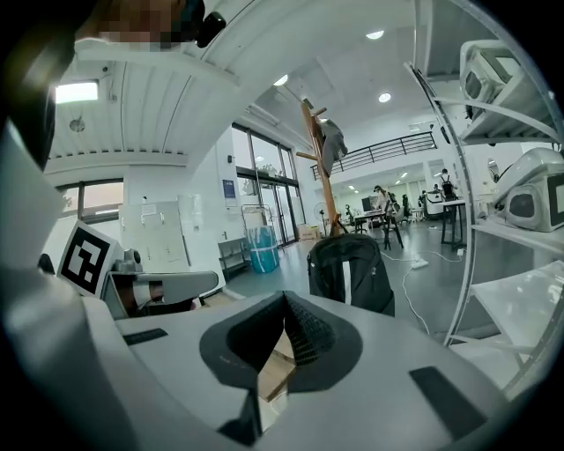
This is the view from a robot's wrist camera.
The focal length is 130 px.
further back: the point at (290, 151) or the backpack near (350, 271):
The point at (290, 151).
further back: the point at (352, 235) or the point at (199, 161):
The point at (199, 161).
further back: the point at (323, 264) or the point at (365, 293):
The point at (323, 264).
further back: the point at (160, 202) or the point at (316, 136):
The point at (160, 202).
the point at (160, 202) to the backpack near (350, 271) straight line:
2.44 meters.
